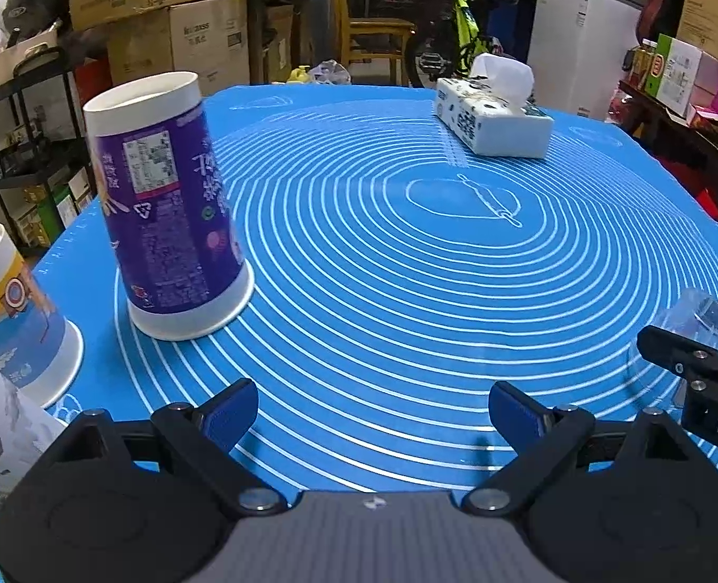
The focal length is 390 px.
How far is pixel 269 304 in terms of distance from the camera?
21.6 centimetres

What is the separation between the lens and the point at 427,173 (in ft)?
1.09

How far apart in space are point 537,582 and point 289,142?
40.4 cm

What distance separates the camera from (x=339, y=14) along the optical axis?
1.61 meters

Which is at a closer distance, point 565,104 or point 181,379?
point 181,379

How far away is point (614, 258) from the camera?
25.6 centimetres

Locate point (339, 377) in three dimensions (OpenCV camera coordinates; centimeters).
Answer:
(-0.9, 4.1, 18.3)

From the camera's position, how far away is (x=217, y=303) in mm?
194

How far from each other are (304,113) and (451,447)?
421mm

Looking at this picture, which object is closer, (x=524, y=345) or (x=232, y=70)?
(x=524, y=345)

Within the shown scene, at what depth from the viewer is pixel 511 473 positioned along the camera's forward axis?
0.215 ft

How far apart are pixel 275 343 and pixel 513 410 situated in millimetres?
123

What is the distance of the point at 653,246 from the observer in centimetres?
27.2

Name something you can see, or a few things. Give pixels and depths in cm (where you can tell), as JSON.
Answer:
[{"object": "tall purple paper cup", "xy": [168, 204], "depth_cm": 15.2}, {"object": "yellow-and-blue paper cup", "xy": [12, 309]}]

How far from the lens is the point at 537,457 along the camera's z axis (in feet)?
0.23

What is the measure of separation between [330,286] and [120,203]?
12.5 centimetres

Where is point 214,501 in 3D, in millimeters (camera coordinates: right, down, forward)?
(-27, 39, 62)

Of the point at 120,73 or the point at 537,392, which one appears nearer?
the point at 537,392
